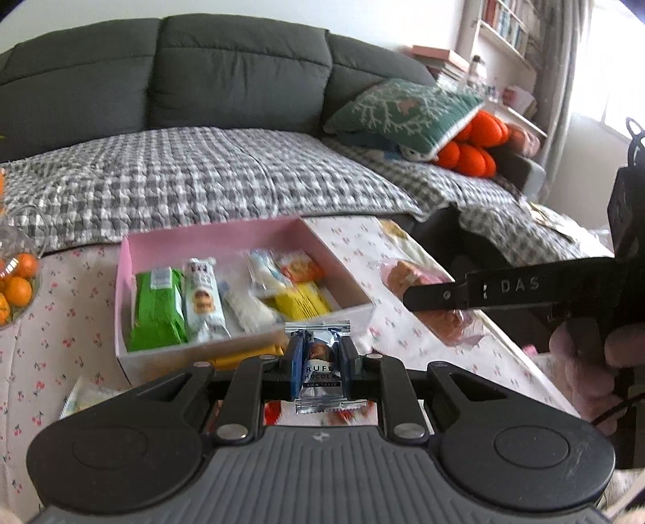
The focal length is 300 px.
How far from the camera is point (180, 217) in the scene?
39.8 cm

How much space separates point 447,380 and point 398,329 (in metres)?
0.272

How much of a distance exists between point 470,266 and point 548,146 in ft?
5.698

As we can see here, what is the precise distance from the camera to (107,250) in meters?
0.348

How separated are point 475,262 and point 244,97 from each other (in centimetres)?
79.0

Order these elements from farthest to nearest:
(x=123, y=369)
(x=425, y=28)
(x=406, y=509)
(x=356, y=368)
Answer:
(x=425, y=28), (x=123, y=369), (x=356, y=368), (x=406, y=509)

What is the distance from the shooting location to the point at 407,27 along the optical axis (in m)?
1.077

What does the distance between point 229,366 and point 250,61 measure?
902 mm

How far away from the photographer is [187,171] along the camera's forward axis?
0.446 meters

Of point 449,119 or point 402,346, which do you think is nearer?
point 402,346

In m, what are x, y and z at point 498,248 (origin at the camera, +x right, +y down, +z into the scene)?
(0.408, -0.057, 0.596)

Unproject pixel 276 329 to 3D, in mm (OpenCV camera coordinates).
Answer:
(-36, 48, 252)

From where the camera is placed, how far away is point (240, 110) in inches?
30.35

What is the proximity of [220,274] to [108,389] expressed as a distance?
0.657 ft

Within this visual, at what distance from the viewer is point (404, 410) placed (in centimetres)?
6.8

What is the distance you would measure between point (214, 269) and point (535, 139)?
1.195 meters

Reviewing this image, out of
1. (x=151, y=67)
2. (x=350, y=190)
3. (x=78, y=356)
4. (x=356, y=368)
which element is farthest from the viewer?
(x=151, y=67)

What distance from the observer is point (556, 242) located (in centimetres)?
54.4

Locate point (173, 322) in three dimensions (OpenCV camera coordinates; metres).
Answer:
(-0.129, 0.043, 0.241)

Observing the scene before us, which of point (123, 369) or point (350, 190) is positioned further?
point (350, 190)

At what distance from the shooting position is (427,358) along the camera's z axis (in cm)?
31.4

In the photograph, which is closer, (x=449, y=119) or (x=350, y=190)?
(x=350, y=190)

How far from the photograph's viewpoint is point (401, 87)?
83.2 cm
